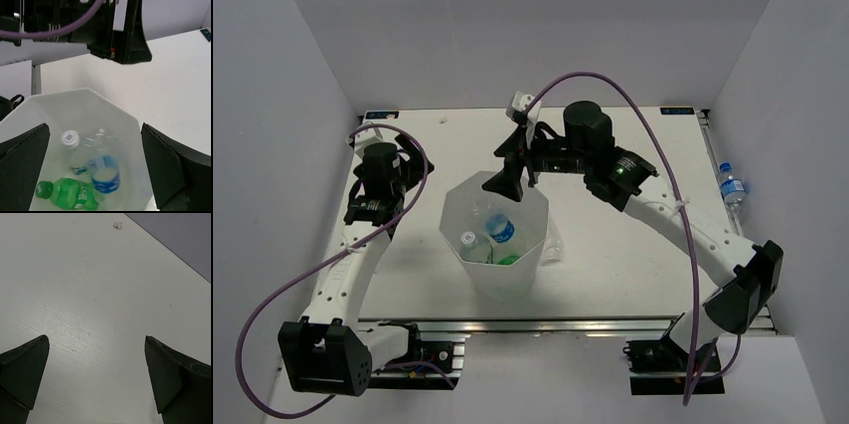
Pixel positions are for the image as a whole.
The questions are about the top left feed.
Out of the green bottle located at (69, 194) and the white-capped bottle located at (70, 145), the TCP is closer to the white-capped bottle.
